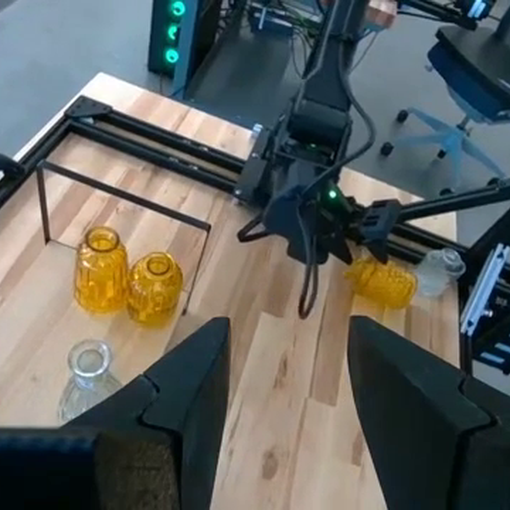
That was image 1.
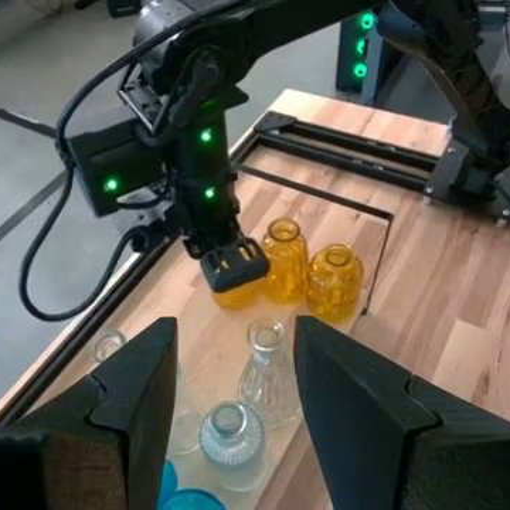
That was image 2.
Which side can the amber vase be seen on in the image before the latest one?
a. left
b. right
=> a
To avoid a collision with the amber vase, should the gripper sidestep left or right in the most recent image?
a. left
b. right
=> a
